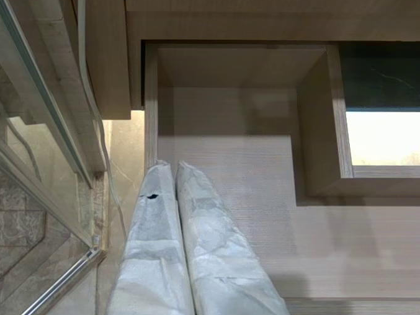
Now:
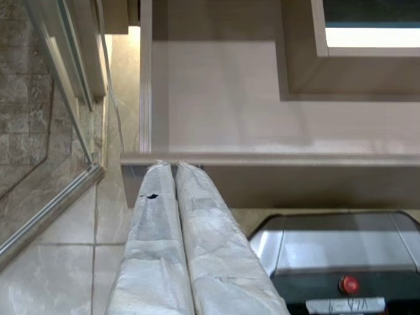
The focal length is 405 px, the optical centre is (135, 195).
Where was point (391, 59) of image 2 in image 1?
out of view
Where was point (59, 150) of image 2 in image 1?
[57, 228]
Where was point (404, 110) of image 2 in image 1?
out of view
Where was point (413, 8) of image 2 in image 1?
out of view
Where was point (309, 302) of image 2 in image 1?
out of view
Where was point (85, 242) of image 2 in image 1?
out of view
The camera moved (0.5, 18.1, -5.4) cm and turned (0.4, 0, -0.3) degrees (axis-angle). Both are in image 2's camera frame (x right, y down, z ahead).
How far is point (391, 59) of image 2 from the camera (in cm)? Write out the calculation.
Same point in image 1: out of view, so can't triangulate
Depth ≈ 58.1 cm
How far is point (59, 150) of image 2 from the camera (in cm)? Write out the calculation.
Same point in image 1: (57, 228)
Lens distortion: small
With the camera's turn undone = (57, 228) rotated by (-0.4, 0, 0.3) degrees = (57, 230)
Shift in y = 230 − 150 = 80 px
Pixels from centre = 230 − 195 = 35 px
Depth = (focal length × move down − pixels from centre × move ahead) / shift = (405 × 18.1 − 35 × (-5.4)) / 80 = (7330.5 − (-189)) / 80 = 7519.5 / 80 = 94.0 cm
